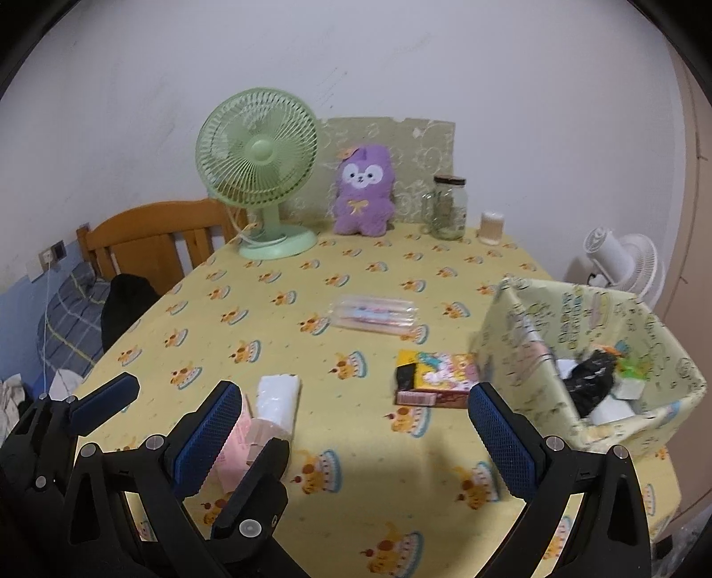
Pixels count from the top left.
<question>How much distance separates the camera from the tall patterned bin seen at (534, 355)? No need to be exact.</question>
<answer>The tall patterned bin seen at (534, 355) sits about 14 cm away.</answer>
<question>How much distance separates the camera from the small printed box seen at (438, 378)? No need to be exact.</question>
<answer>The small printed box seen at (438, 378) sits about 22 cm away.</answer>
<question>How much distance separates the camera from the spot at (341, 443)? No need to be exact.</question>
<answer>The spot at (341, 443) sits about 20 cm away.</answer>
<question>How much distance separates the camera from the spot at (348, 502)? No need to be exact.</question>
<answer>The spot at (348, 502) sits about 15 cm away.</answer>
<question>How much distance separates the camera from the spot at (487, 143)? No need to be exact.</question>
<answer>The spot at (487, 143) sits about 55 cm away.</answer>
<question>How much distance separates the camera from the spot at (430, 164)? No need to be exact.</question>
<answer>The spot at (430, 164) sits about 60 cm away.</answer>
